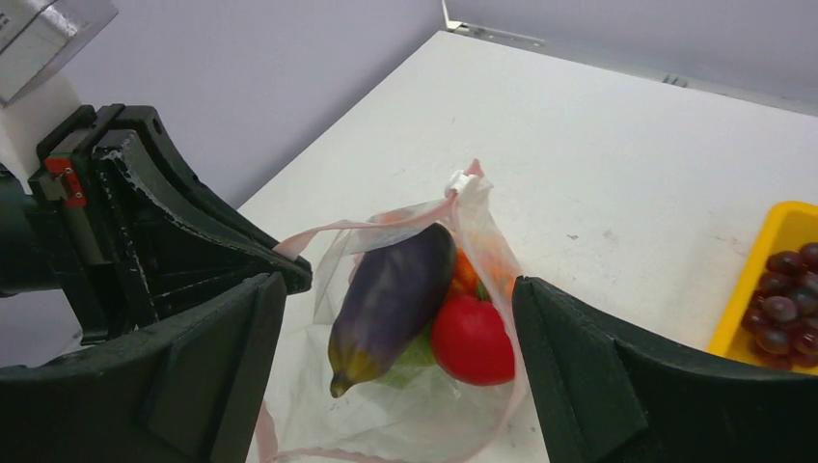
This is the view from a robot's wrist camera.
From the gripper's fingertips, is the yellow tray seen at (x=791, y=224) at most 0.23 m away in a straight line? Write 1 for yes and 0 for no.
0

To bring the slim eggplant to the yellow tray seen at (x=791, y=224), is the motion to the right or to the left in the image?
Right

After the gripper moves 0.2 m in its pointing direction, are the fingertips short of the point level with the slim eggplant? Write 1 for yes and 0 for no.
0

